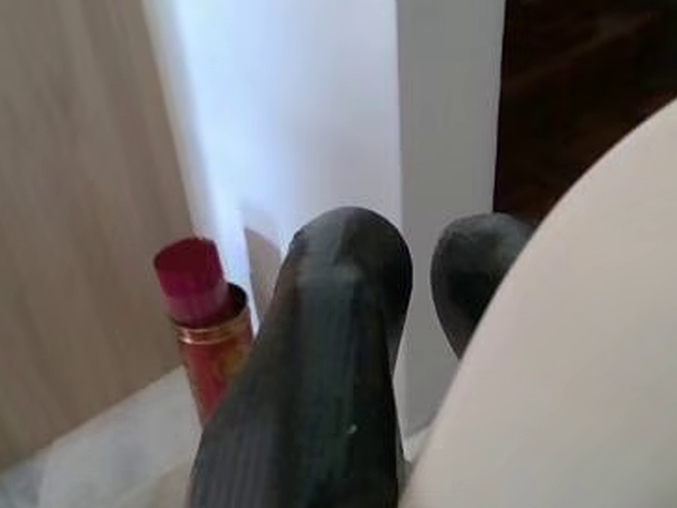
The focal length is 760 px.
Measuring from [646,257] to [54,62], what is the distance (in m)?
0.958

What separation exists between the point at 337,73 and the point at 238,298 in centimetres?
39.2

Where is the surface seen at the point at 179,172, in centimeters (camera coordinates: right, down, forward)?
(-23.4, -12.0, 111.2)

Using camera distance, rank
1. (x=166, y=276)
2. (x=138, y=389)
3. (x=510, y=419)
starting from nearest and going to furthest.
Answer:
(x=510, y=419) < (x=166, y=276) < (x=138, y=389)

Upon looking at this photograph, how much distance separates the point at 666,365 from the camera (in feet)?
0.230

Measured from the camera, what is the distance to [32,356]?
42.56 inches

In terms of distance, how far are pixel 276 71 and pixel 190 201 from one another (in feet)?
1.283

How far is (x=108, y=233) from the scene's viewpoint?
3.537 feet

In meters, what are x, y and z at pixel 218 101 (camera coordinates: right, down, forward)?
(-0.146, -0.185, 0.918)

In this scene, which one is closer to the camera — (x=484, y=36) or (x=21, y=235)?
(x=484, y=36)

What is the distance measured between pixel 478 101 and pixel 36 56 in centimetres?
53.6

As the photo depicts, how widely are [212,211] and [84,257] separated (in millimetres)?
192

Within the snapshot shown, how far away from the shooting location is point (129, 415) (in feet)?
3.950

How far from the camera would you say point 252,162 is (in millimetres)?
922

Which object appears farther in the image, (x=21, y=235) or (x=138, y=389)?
(x=138, y=389)

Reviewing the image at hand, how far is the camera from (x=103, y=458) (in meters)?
1.136

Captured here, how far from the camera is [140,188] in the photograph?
1.080 m

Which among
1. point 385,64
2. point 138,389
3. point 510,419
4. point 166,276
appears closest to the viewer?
point 510,419

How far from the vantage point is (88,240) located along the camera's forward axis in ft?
3.479

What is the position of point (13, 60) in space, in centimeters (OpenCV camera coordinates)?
(-38.4, -22.9, 89.5)

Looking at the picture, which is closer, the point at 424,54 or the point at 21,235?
the point at 424,54

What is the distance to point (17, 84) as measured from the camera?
0.909 metres

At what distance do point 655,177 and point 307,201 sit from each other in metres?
0.789
